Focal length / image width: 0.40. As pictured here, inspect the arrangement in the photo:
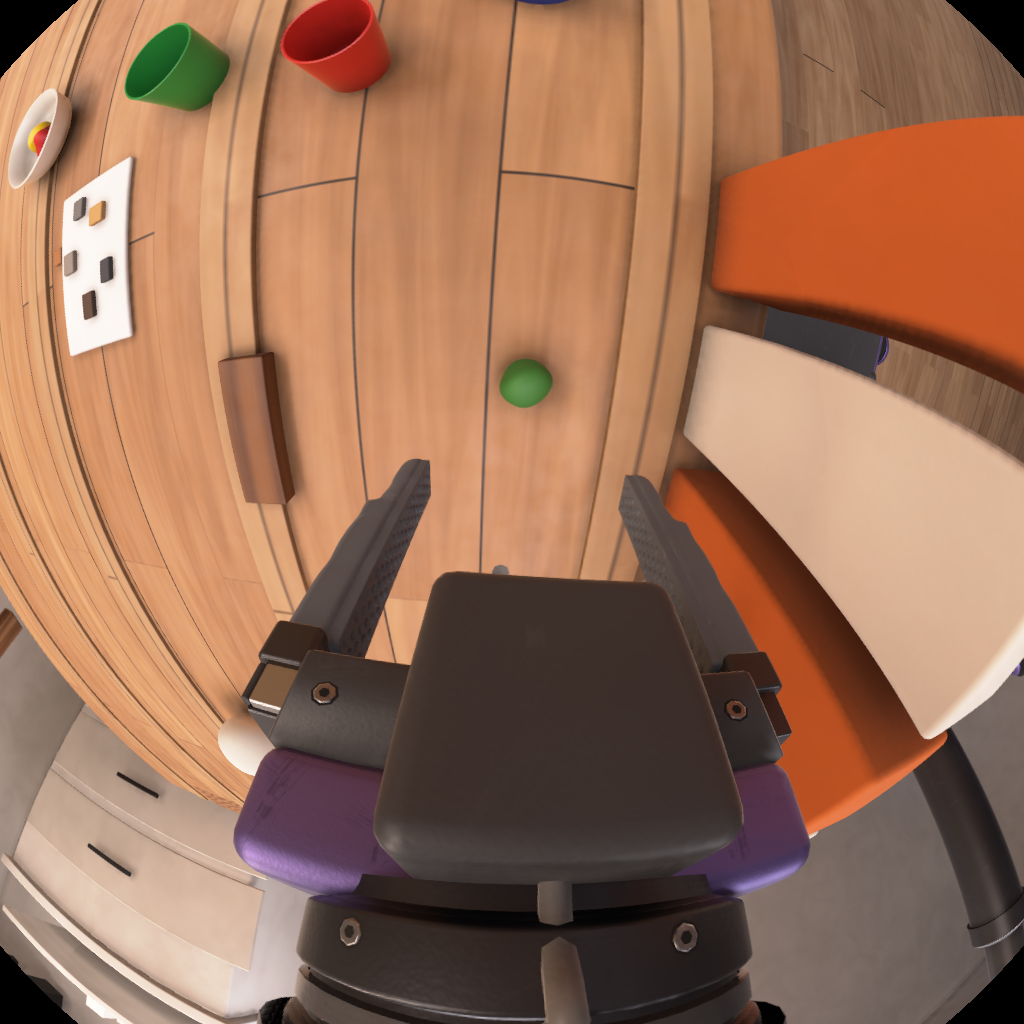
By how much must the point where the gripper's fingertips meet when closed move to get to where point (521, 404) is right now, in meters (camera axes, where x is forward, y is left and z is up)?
(0.117, -0.001, 0.066)

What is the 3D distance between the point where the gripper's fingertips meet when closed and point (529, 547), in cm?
22.8

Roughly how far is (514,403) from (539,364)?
35 mm

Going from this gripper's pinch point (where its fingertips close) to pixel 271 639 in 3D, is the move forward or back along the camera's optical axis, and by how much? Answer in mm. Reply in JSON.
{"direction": "back", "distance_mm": 97}

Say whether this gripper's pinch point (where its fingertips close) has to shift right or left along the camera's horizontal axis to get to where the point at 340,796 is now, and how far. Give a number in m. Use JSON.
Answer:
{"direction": "left", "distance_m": 0.028}

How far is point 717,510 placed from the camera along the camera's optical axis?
0.918 feet

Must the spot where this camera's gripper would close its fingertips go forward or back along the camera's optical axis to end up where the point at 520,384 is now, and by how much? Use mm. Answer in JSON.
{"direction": "forward", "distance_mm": 104}

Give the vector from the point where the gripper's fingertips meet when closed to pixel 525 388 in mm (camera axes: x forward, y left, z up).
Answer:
(105, -3, 75)

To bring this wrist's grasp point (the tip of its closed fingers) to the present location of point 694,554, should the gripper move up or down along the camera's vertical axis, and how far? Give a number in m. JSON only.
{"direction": "down", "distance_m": 0.024}

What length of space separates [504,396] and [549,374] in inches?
1.43

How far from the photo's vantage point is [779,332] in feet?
1.608

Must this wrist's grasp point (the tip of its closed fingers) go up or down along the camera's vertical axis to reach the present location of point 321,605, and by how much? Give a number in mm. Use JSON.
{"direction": "down", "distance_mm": 33}

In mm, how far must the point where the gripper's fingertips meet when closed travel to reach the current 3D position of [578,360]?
175

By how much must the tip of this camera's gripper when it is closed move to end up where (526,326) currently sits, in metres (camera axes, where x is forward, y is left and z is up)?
(0.117, -0.005, 0.129)

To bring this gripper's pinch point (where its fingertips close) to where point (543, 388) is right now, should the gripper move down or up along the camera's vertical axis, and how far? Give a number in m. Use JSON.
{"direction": "up", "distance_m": 0.076}

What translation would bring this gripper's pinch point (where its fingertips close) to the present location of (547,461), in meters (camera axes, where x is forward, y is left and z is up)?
(0.176, -0.024, 0.032)

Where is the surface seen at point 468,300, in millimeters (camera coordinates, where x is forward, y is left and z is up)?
(274, 33, 159)

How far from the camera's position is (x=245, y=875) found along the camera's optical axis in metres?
1.028

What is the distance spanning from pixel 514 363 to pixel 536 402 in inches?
1.35

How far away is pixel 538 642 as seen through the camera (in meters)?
0.041
